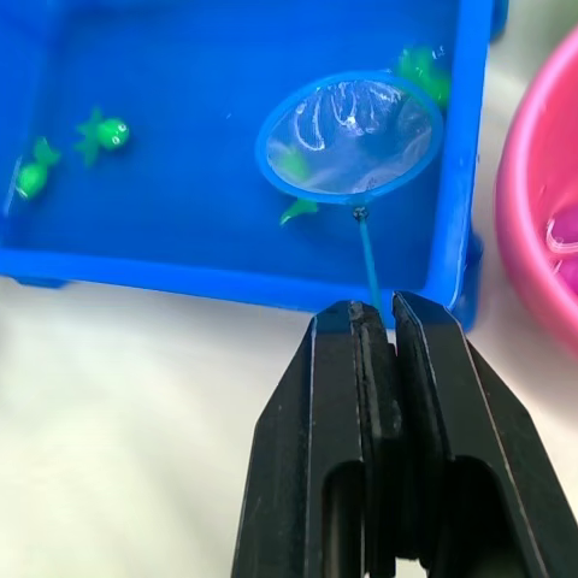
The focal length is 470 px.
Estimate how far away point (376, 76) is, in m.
0.192
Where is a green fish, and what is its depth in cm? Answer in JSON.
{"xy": [33, 175], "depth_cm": 27.2}
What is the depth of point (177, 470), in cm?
23.9
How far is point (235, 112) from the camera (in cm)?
24.5
